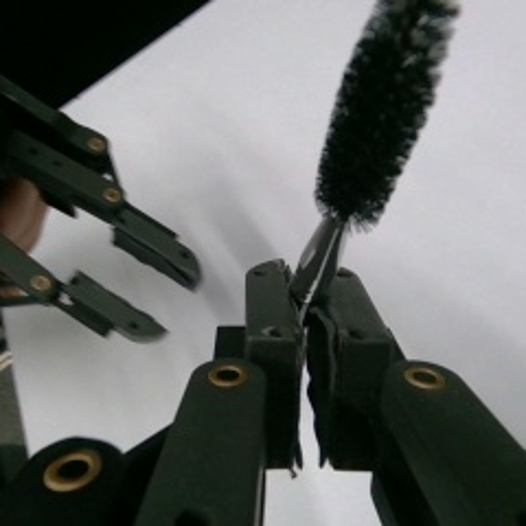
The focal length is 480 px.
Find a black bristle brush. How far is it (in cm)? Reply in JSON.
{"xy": [393, 71], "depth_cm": 6.5}
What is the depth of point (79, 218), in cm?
35.8
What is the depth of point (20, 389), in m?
0.29
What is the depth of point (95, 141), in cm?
19.6
